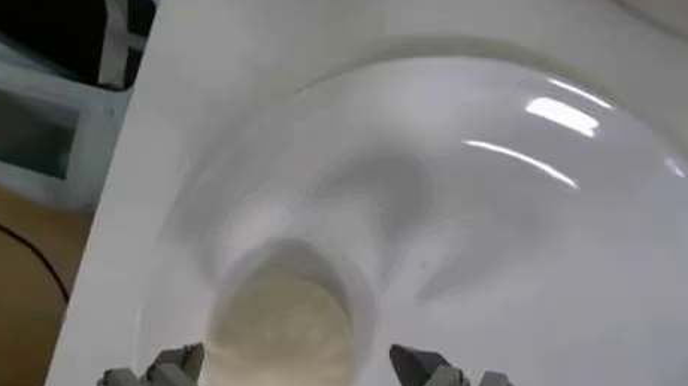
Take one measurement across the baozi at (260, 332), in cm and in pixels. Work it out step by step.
True span: about 7.7 cm
Opposite edges: (206, 332), (354, 332)
Span in pixels = 354 - 206 = 148 px
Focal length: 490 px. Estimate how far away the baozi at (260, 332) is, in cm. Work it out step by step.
Distance from the camera = focal length * true span / span in pixels = 490 * 7.7 / 148 = 25.5 cm
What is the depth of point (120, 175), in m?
0.290
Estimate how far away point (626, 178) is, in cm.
24.8
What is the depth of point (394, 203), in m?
0.270
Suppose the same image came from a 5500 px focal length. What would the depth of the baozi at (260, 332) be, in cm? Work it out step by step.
Distance from the camera = focal length * true span / span in pixels = 5500 * 7.7 / 148 = 286.1 cm
